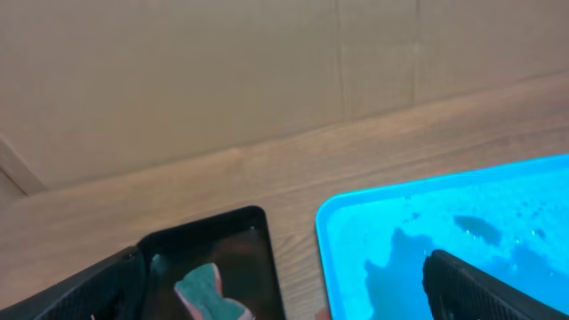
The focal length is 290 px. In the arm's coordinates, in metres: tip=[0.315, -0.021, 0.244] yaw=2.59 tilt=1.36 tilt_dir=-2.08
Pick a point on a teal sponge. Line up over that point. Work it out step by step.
Teal sponge: at (209, 293)
Going straight down, the gripper lands: below the image
Offset right in the image ≈ -0.126 m
Offset up in the image ≈ 0.108 m
Image right, in the arm's axes = (cos(yaw), sin(yaw)) = (cos(2.59), sin(2.59)) = (-0.852, 0.524)
Image up, in the arm's axes = (-sin(yaw), cos(yaw)) = (-0.524, -0.852)
Move = offset right × image right + offset up × image up = -0.126 × (-0.852, 0.524) + 0.108 × (-0.524, -0.852) = (0.051, -0.158) m
New position = tip + move = (0.315, -0.021) + (0.051, -0.158) = (0.366, -0.179) m
Length of the move = √(0.051² + (-0.158)²) = 0.166 m
Already lined up (within 0.02 m)? 0.166 ≥ 0.02, so no
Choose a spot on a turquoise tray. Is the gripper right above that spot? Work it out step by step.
Turquoise tray: at (373, 221)
Going straight down, the gripper lands: below the image
Offset right in the image ≈ 0.079 m
Offset up in the image ≈ 0.205 m
Image right, in the arm's axes = (cos(yaw), sin(yaw)) = (cos(2.59), sin(2.59)) = (-0.852, 0.524)
Image up, in the arm's axes = (-sin(yaw), cos(yaw)) = (-0.524, -0.852)
Move = offset right × image right + offset up × image up = 0.079 × (-0.852, 0.524) + 0.205 × (-0.524, -0.852) = (-0.175, -0.133) m
New position = tip + move = (0.315, -0.021) + (-0.175, -0.133) = (0.140, -0.154) m
Length of the move = √((-0.175)² + (-0.133)²) = 0.220 m
Lined up (within 0.02 m)? 0.220 ≥ 0.02, so no
